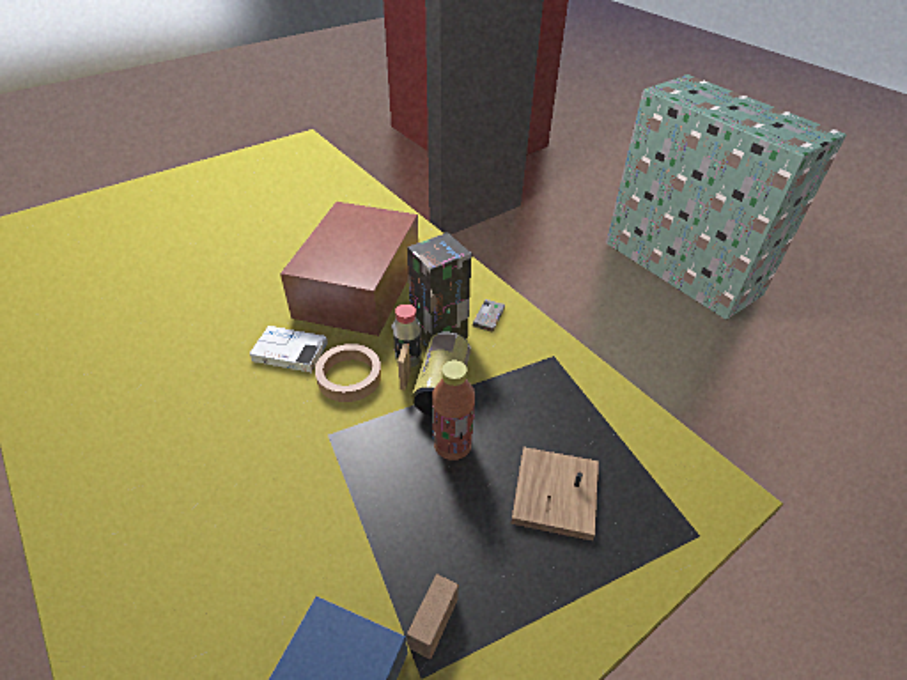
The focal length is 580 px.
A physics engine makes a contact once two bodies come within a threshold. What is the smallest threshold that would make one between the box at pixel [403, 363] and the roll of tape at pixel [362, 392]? 1.3 inches
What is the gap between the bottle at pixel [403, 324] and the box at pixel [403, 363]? 0.3 inches
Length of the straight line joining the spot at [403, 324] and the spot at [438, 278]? 3.5 inches
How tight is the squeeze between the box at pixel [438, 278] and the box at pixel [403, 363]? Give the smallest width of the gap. 1.9 inches
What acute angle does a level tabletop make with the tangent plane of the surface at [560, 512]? 1 deg
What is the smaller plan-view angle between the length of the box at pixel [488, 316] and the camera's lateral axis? 69 deg
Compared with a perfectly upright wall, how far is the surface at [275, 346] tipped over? 90 deg
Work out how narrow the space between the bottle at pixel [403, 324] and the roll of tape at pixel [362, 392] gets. 1.1 inches
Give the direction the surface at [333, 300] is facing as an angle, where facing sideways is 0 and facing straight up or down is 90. 0 deg
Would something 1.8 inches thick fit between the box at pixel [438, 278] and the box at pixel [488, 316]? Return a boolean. False
